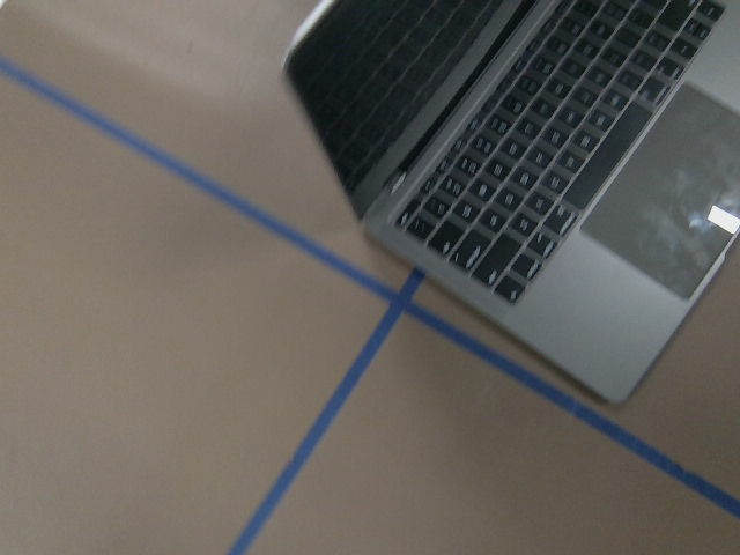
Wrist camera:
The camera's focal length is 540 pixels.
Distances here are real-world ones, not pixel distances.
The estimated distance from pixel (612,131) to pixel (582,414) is 200 mm.
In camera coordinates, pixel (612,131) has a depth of 383 mm.
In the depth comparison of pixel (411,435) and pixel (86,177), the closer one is pixel (411,435).
